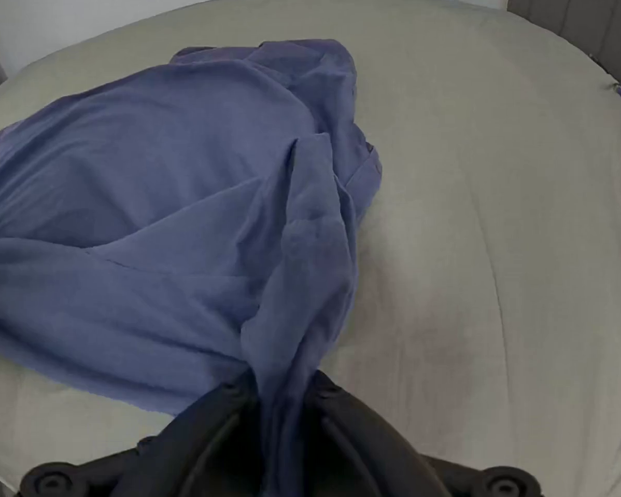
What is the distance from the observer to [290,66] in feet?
0.856

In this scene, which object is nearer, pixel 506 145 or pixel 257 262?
pixel 257 262

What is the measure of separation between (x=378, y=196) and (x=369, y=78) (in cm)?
17.0

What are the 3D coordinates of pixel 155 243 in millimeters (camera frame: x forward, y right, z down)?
(176, -102, -3)

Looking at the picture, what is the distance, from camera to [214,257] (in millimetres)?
176

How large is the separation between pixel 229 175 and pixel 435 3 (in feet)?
2.533

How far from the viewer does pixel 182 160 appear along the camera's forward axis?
21.8cm

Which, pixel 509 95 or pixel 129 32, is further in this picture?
pixel 129 32

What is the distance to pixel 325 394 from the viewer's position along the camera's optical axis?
8.7cm

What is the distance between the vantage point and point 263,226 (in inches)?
7.22

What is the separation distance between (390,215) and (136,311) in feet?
0.566

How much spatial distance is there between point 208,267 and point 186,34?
1.745 feet

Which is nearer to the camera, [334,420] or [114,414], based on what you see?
[334,420]

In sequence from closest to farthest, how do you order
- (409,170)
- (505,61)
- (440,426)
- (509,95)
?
(440,426), (409,170), (509,95), (505,61)

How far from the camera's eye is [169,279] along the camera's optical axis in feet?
0.543

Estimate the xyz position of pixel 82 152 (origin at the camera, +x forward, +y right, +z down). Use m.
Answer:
(0.224, -0.225, -0.096)

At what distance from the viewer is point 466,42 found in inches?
14.02

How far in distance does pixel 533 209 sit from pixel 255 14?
604 mm

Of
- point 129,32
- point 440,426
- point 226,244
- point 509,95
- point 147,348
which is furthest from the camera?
point 129,32

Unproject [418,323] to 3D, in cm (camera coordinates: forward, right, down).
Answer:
(15.4, 6.0, 4.1)

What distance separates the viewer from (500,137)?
228 millimetres

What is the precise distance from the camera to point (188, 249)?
0.176 metres

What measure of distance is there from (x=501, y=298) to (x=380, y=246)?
85 mm
